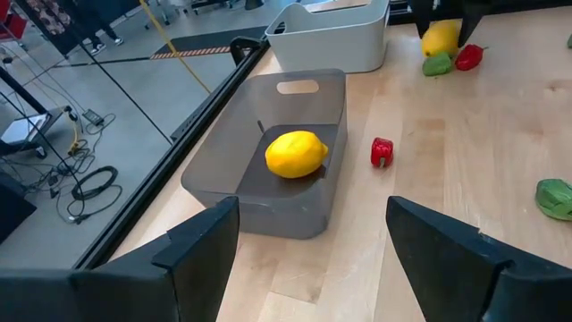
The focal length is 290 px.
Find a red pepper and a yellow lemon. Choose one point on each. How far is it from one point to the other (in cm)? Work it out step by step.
Red pepper: at (382, 146), depth ≈ 31.7 cm
Yellow lemon: at (297, 152), depth ≈ 31.0 cm
Offset across the image ≈ 9.4 cm
Depth offset = 31.7 − 31.0 = 0.7 cm
Total distance = √(offset across the image² + depth offset²) = √(9.4² + 0.7²) = 9.4 cm
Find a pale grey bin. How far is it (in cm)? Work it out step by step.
Pixel: (331, 39)
Opposite edges: (266, 36), (384, 36)
Size in pixels = 384 − 266 = 118 px
Physical size ≈ 18.5 cm
Distance from the camera = focal length × physical size ÷ size in pixels = 290 × 18.5 ÷ 118 = 45.5 cm
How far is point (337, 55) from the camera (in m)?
0.458
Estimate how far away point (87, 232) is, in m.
1.578
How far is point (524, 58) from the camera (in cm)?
39.4
